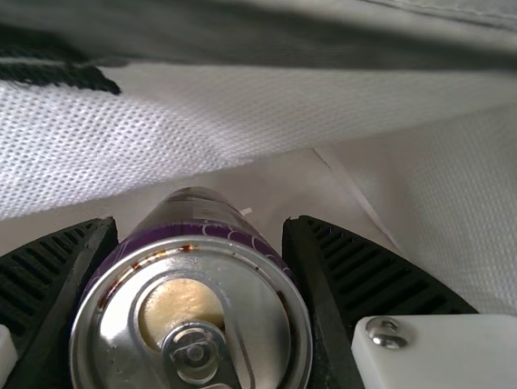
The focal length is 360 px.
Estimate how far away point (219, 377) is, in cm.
7.6
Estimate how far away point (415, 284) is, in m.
0.080
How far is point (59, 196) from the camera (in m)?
0.080
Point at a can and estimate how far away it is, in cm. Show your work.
Location: (258, 309)
Endpoints: (79, 304), (305, 304)
Size in the image = 305 - 79 = 226 px
Real size ≈ 5.0 cm
Distance = focal length * real size / size in the image = 360 * 5.0 / 226 = 8.0 cm
